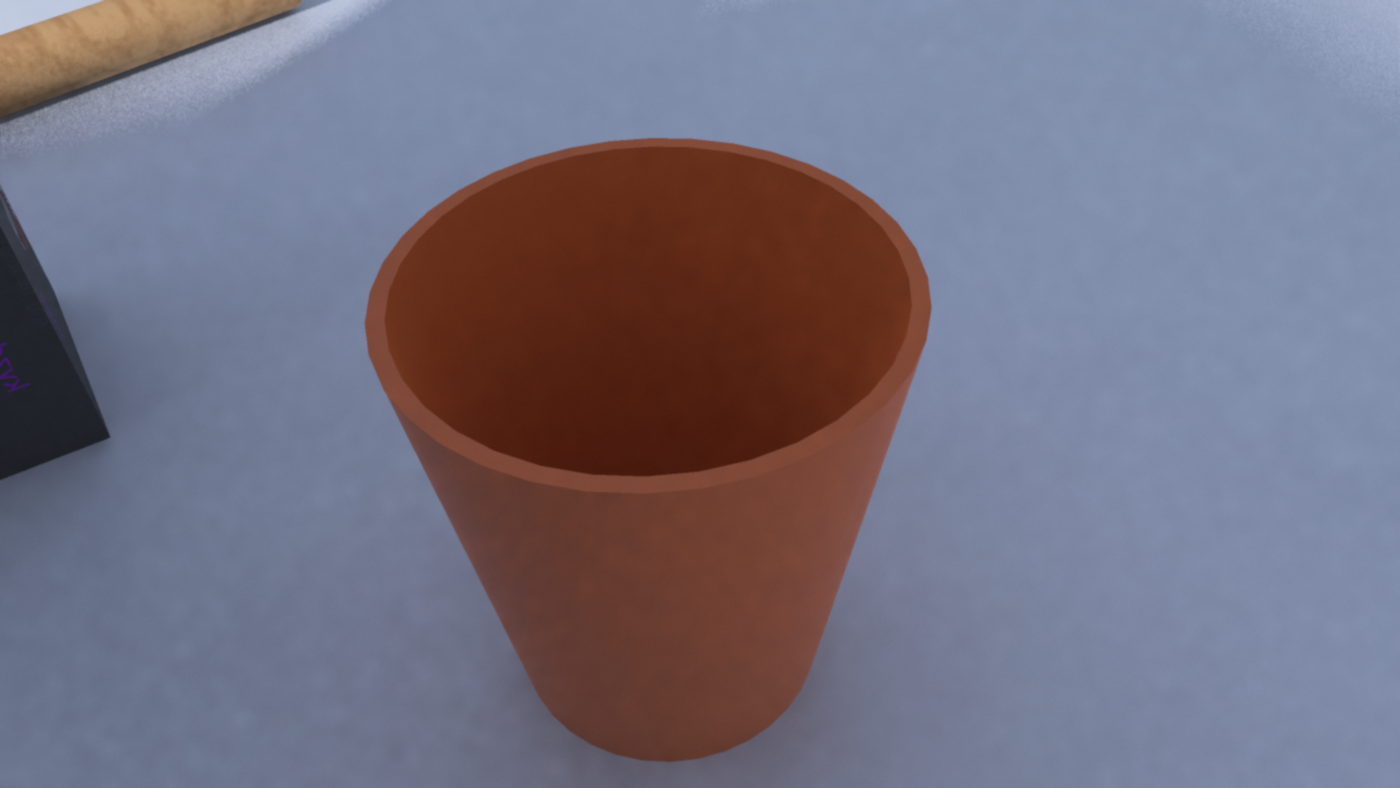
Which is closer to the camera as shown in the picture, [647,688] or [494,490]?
[494,490]

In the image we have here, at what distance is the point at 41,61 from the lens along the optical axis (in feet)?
1.314

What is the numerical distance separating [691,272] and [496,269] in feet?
0.127

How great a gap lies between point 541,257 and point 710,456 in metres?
0.061

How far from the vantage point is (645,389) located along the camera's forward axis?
24.4cm

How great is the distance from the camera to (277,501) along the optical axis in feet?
0.903

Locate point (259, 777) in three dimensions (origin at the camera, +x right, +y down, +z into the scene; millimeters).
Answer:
(-85, 74, 224)

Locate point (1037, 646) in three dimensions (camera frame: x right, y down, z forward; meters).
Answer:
(0.070, 0.053, 0.242)

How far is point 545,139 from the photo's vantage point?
0.392m

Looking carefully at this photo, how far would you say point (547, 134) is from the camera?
0.395 metres

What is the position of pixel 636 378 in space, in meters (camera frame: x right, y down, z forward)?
(-0.013, -0.003, 0.242)

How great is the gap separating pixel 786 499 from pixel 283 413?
0.181 m

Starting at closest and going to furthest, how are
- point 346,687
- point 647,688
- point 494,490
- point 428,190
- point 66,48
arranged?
point 494,490 → point 647,688 → point 346,687 → point 428,190 → point 66,48

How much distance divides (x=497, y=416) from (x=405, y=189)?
0.173m

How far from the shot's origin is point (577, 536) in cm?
16.2

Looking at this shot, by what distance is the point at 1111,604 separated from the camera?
24.9 centimetres

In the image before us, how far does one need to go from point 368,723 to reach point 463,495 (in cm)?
8.8

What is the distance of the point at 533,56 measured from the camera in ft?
1.429

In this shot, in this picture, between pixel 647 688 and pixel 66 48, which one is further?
pixel 66 48

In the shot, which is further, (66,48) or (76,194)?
(66,48)

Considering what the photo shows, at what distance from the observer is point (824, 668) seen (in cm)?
23.9

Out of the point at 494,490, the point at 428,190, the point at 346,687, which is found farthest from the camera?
the point at 428,190

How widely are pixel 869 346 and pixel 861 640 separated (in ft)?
0.240
